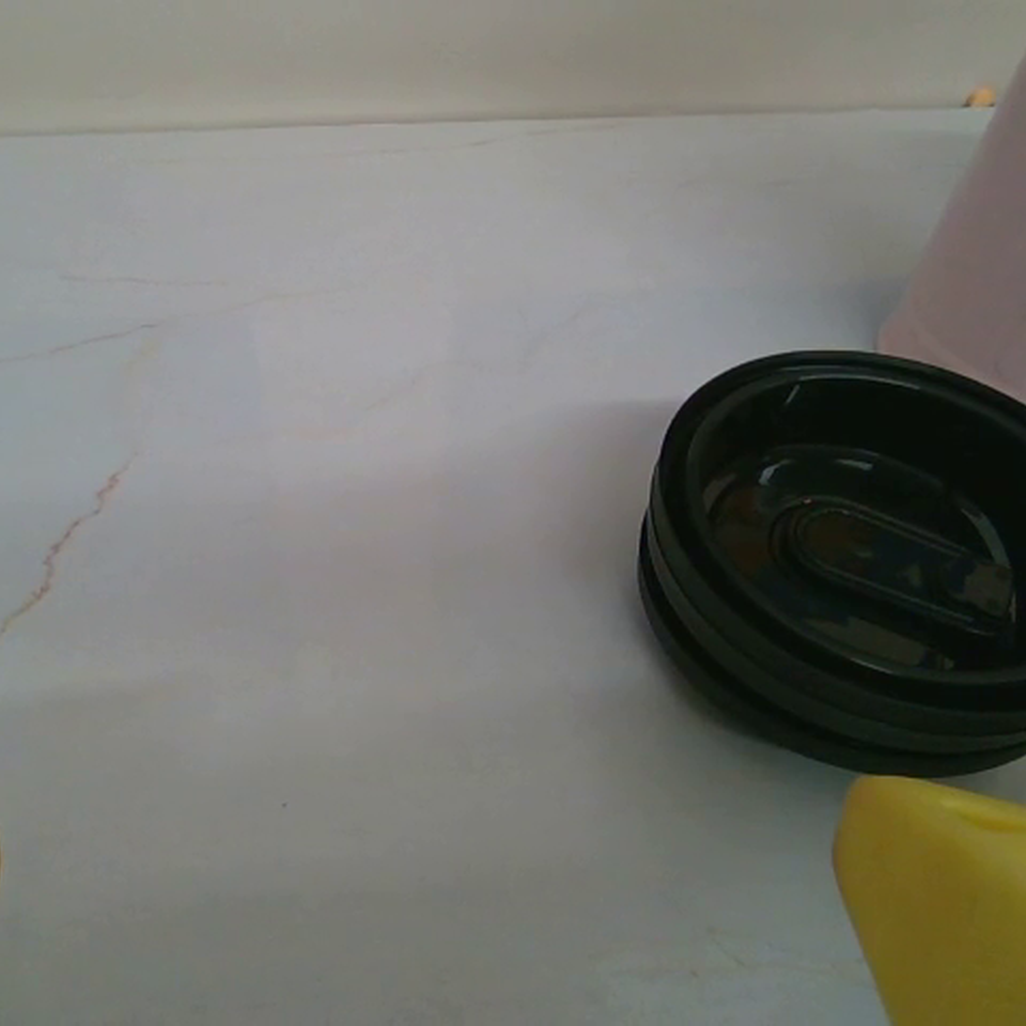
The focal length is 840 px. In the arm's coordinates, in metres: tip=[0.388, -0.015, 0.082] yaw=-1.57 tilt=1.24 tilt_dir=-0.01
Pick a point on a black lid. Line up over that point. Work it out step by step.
Black lid: at (860, 546)
Going straight down, the gripper lands at: (402, 1003)
Error right in the picture ≈ 0.099 m
Error up in the picture ≈ 0.082 m
Picture right, in the arm's axes = (cos(yaw), sin(yaw)) = (cos(-1.57), sin(-1.57)) = (0.001, -1.000)
Picture up, in the arm's axes = (-sin(yaw), cos(yaw)) = (1.000, 0.001)
Move = error right · picture right + error up · picture up = 0.099 · (0.001, -1.000) + 0.082 · (1.000, 0.001) = (0.082, -0.099) m
Target = tip + move = (0.388, -0.015) + (0.082, -0.099) = (0.470, -0.114) m
Length of the move = √(0.082² + (-0.099)²) = 0.129 m
Lined up already (within 0.02 m)? 0.129 ≥ 0.02, so no
